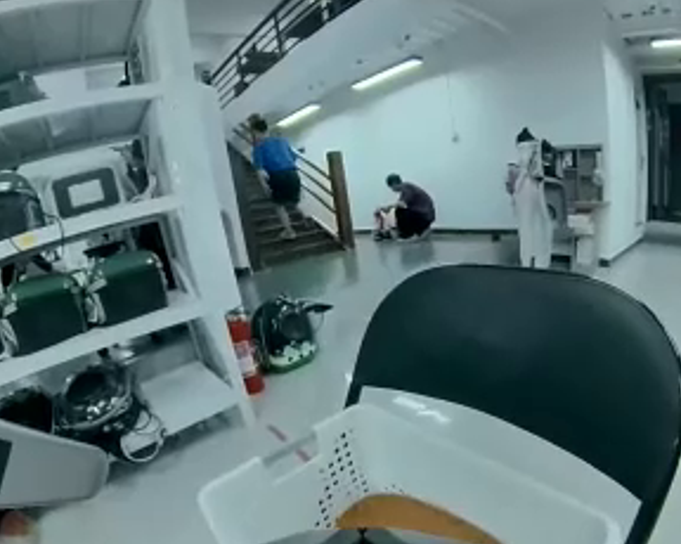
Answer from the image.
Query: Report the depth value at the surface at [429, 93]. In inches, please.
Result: Approximately 182.9 in.
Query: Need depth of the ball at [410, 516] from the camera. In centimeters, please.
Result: Maybe 36.8 cm.
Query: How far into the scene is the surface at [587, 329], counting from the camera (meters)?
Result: Roughly 0.315 m from the viewpoint.
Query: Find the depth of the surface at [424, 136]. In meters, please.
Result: I'd say 4.849 m.
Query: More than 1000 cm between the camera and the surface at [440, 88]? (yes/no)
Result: No.
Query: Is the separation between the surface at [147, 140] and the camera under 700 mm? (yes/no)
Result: No.
